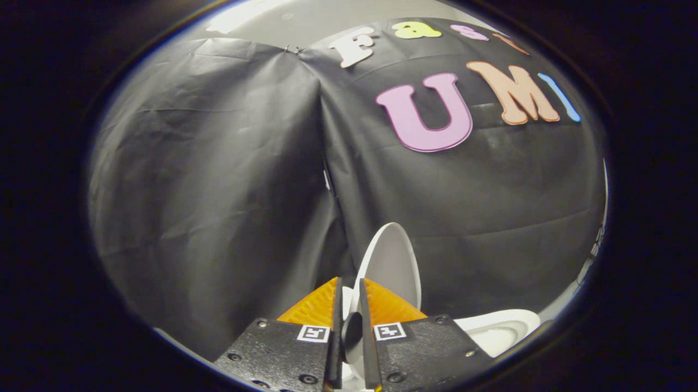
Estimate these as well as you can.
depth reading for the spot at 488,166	43 centimeters.
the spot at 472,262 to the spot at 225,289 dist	73 centimeters.
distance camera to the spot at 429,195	54 centimeters.
